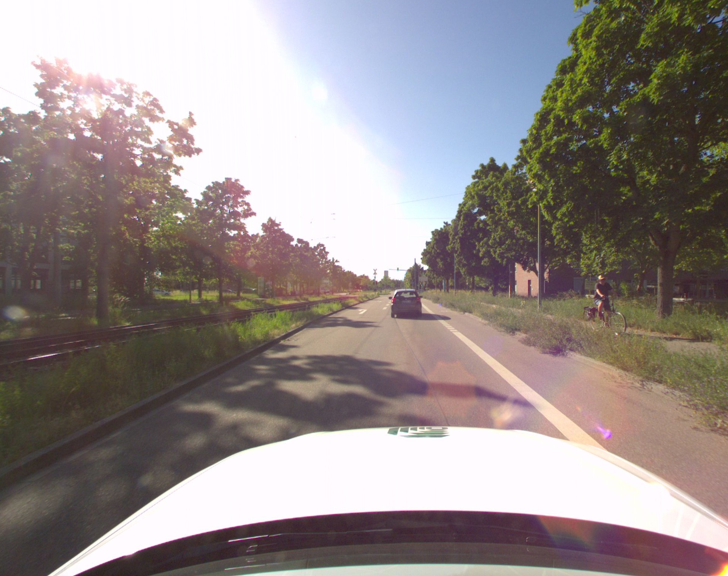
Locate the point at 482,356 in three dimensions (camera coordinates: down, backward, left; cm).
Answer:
(149, -792, -268)

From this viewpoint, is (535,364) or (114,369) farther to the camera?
(535,364)

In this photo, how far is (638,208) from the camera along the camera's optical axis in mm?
10819

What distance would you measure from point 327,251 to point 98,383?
60.9 metres

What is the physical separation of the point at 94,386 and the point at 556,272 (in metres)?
49.1

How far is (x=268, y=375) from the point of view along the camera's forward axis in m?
7.04

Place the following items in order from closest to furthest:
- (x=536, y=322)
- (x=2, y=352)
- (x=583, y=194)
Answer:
(x=536, y=322), (x=583, y=194), (x=2, y=352)

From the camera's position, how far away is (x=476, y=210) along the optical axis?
3414 centimetres

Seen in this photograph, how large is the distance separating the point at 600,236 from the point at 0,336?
76.3 feet

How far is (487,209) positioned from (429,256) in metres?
27.0

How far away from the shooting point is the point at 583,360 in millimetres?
6866

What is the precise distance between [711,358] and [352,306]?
29.0m

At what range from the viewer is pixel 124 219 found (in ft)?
74.5

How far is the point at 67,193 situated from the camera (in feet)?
57.1

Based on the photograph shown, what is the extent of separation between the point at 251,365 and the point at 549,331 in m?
6.80

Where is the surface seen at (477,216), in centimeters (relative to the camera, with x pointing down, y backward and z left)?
(-648, -3274, -1055)

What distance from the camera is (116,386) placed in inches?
227

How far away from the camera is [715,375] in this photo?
3.84 metres

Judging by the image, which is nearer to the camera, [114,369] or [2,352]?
[114,369]

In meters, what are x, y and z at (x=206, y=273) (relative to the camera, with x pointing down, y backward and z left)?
(-1.82, -51.83, 20.25)

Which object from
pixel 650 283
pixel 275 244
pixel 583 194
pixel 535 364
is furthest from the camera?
pixel 650 283

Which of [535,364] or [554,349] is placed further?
[554,349]

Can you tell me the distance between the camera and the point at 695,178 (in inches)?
327
